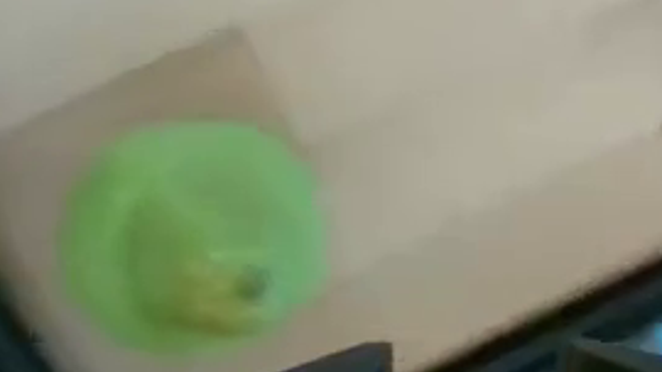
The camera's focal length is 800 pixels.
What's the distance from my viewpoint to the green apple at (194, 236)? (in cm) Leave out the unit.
28.2
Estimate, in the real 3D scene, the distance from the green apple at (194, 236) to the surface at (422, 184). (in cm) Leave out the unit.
8.5
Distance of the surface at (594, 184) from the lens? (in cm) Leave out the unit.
29.3
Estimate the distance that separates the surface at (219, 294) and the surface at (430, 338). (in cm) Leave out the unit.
8.3
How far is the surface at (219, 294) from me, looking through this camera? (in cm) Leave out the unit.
28.5
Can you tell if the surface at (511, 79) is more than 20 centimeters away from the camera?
yes
